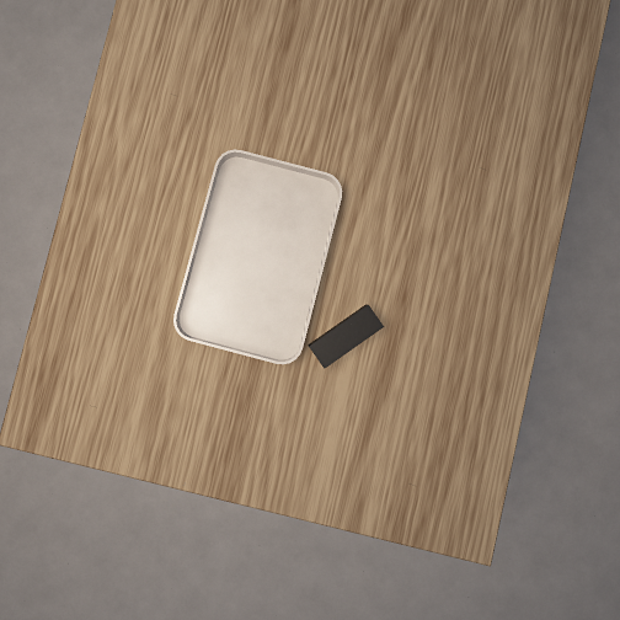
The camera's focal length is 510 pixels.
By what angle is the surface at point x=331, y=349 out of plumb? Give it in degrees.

approximately 90°

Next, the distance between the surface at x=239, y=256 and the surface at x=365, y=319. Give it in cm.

approximately 15.2 cm

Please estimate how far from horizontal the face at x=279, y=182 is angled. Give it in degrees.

approximately 0°

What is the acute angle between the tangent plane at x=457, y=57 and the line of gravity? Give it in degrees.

approximately 90°

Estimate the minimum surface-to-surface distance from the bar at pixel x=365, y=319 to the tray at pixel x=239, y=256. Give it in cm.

approximately 0.6 cm

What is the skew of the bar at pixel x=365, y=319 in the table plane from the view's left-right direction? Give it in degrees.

approximately 35°

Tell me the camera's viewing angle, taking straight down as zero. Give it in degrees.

approximately 4°

